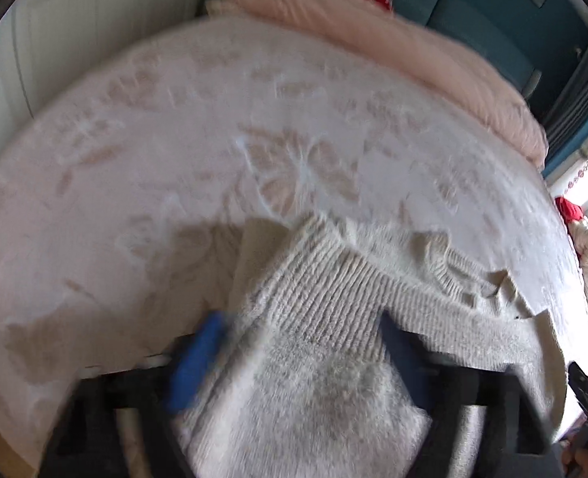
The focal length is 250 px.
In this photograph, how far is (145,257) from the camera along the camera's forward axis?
15.8cm

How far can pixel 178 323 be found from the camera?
0.463 ft

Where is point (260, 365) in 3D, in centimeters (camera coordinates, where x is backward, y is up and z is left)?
(-14.8, -8.4, 2.2)

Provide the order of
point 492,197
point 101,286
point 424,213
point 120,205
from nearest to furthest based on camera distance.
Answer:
point 101,286
point 120,205
point 424,213
point 492,197

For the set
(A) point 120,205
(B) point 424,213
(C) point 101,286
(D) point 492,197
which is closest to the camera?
(C) point 101,286

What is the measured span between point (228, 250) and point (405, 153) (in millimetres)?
310

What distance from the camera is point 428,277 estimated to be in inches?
9.16

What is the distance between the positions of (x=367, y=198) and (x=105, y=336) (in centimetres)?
27.6

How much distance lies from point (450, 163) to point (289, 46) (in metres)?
0.452

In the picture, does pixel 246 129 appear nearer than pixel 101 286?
No

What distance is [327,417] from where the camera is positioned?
13.7 centimetres

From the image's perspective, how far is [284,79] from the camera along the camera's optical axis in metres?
0.350

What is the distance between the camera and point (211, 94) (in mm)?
275

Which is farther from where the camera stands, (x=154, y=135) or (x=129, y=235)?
(x=154, y=135)

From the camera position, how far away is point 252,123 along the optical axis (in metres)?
0.267

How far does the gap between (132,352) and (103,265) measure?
6.8 cm

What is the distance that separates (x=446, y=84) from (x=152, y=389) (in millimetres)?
1058

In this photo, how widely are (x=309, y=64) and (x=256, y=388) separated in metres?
0.546

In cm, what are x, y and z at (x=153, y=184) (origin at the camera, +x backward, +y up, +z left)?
(-18.8, 4.8, 12.3)

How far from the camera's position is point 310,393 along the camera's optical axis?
14.7cm

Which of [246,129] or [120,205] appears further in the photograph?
[246,129]

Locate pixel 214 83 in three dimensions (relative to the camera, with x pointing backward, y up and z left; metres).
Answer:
(-0.291, 0.224, 0.116)

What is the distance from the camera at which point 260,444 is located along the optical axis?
120 mm
